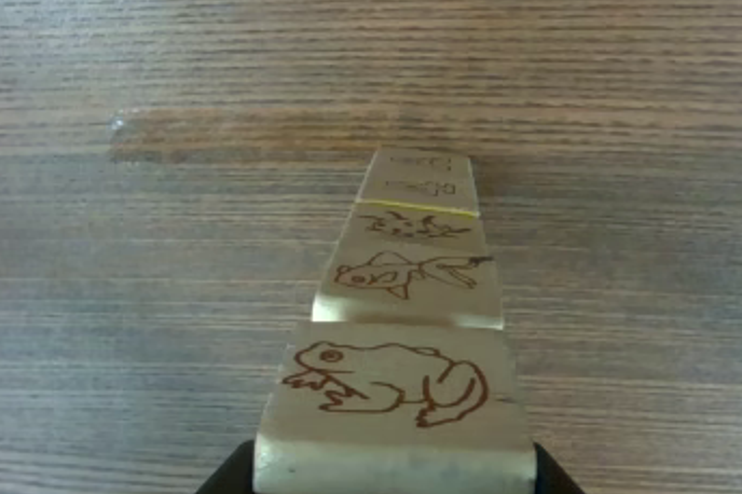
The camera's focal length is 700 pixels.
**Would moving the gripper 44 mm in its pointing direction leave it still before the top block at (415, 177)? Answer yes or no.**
yes

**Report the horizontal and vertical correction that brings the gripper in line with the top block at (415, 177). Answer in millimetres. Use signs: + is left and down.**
-5, -3

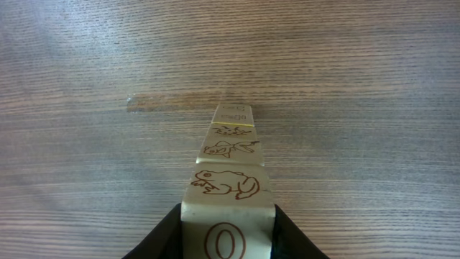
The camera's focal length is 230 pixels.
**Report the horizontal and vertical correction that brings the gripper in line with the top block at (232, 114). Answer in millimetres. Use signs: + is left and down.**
-3, -7

